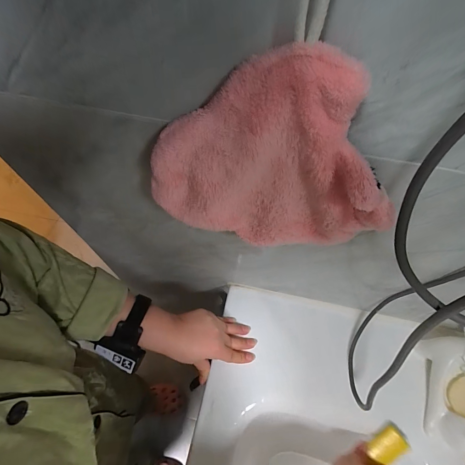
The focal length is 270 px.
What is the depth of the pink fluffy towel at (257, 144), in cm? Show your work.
Opposite edges: (150, 189), (385, 189)
True span ≈ 17.7 cm
Apparent span = 385 - 150 = 235 px
Distance from the camera = focal length · true span / apparent span = 270 · 17.7 / 235 = 20.3 cm
